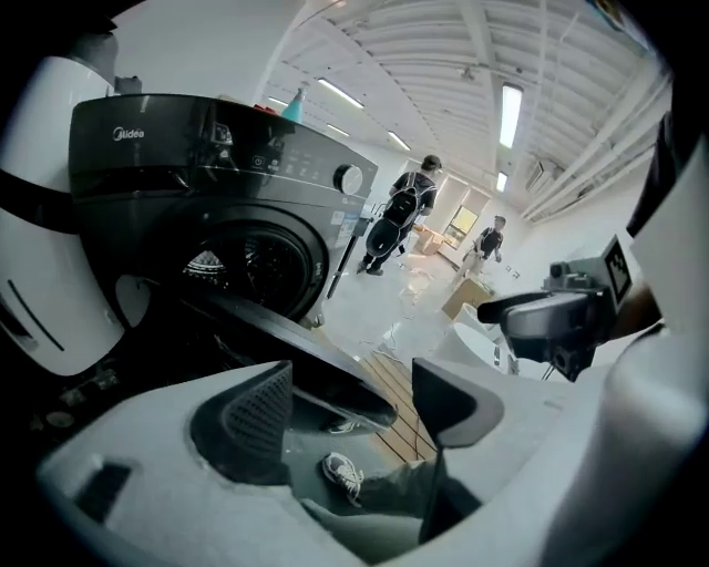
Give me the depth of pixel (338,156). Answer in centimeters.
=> about 29 cm
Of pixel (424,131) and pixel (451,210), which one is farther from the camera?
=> pixel (451,210)
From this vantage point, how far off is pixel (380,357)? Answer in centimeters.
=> about 123 cm
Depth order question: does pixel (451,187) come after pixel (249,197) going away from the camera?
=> yes
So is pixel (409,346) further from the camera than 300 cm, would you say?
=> no
